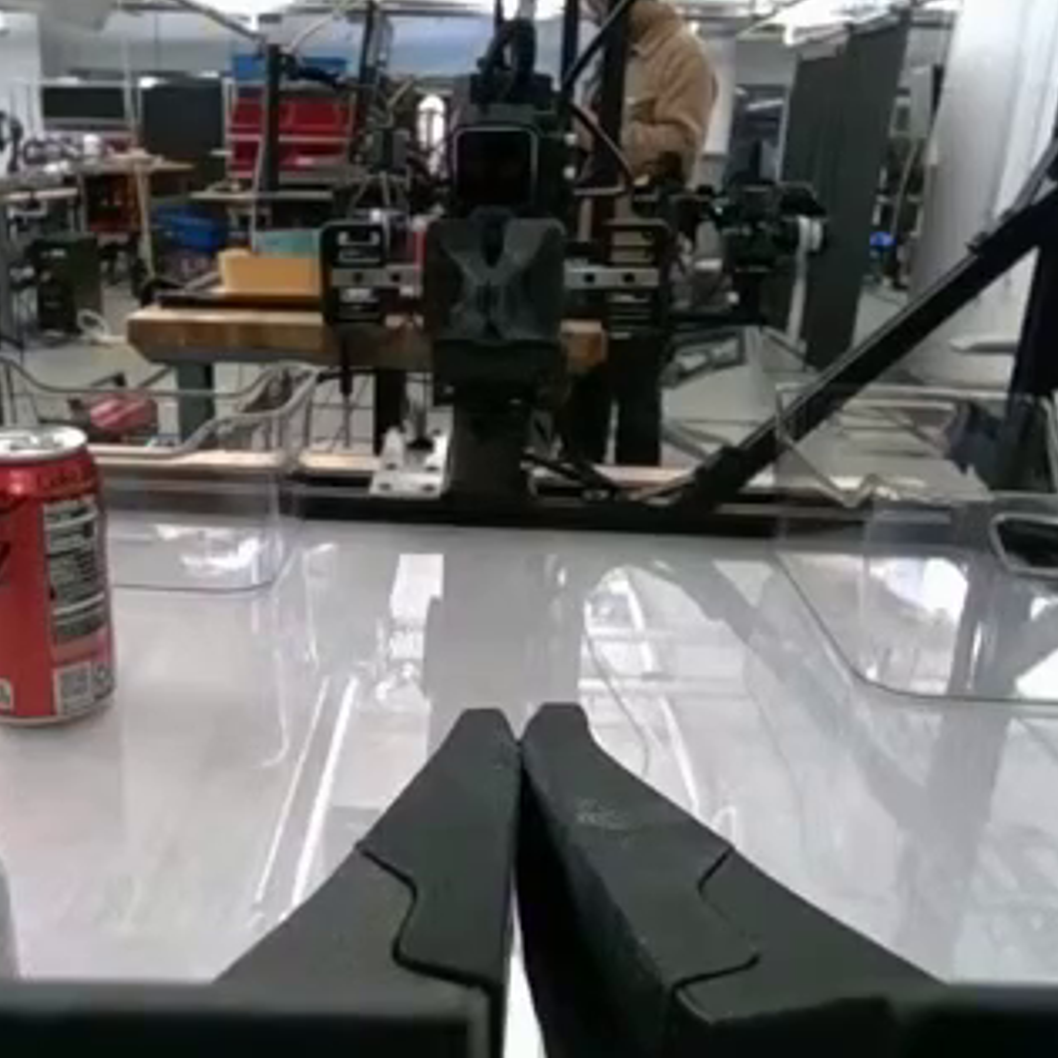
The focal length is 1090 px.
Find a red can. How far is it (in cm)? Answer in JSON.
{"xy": [21, 488], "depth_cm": 44.2}
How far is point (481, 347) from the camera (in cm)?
70.2
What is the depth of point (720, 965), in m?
0.060
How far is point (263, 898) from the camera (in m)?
0.373
